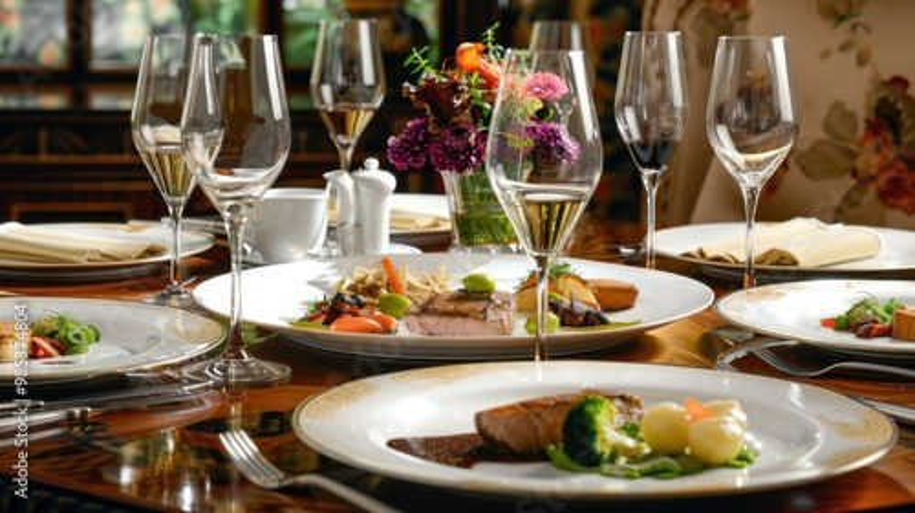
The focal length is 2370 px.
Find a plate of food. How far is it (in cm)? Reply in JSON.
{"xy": [546, 389], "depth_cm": 135.6}
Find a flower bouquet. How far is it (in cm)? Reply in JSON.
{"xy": [458, 140], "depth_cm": 184.7}
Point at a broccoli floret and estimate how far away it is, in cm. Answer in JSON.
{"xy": [595, 433], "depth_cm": 120.9}
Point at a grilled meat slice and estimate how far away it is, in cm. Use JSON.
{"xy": [542, 420], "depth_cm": 123.4}
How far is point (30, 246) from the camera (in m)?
1.840
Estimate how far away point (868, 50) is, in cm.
250.3
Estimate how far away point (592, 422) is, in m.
1.207
